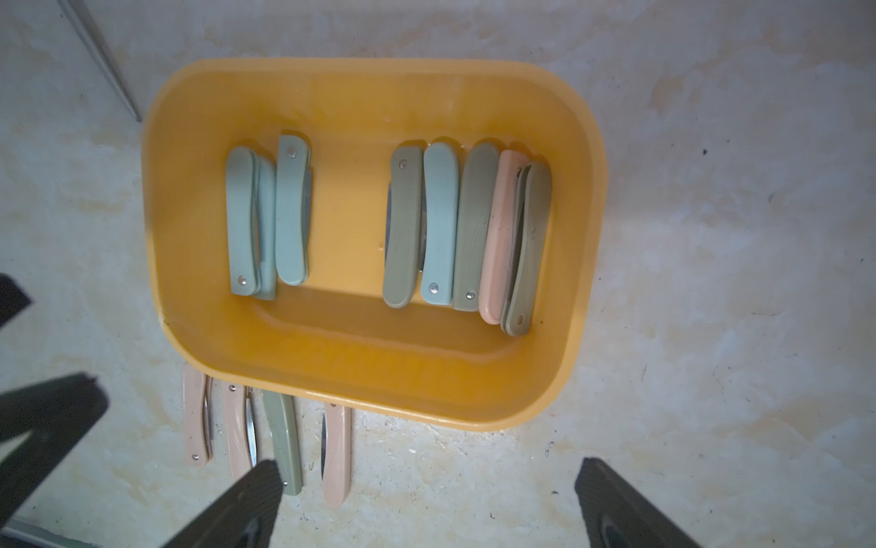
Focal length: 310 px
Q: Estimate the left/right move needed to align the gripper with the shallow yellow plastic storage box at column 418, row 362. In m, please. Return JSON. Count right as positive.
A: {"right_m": -0.011}
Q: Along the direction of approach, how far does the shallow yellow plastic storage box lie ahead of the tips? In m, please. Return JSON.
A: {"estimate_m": 0.104}
